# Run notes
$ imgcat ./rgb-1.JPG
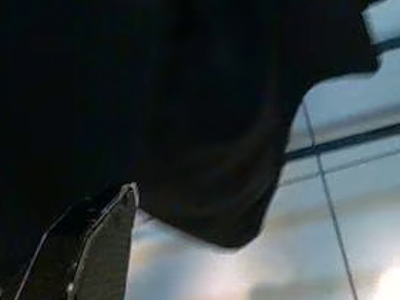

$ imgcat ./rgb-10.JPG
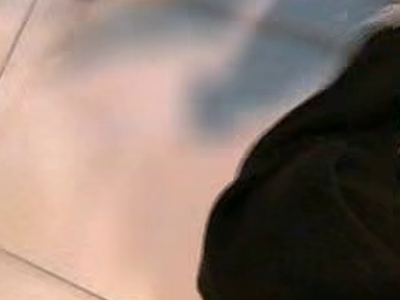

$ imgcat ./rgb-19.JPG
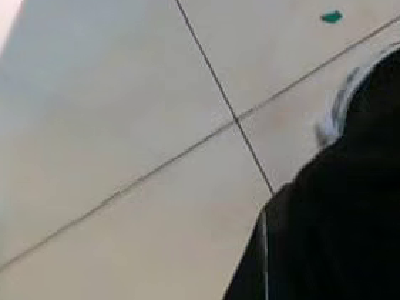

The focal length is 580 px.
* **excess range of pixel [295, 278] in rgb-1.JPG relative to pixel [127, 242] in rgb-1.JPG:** 595 mm.
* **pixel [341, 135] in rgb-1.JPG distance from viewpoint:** 753 mm.
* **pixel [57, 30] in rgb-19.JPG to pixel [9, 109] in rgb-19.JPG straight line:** 152 mm.
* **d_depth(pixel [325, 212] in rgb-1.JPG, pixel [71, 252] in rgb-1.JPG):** 638 mm.
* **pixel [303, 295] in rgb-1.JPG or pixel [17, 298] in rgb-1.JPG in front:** Pixel [17, 298] in rgb-1.JPG.
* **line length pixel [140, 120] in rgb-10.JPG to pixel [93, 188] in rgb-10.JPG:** 113 mm.
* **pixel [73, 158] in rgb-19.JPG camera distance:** 885 mm.
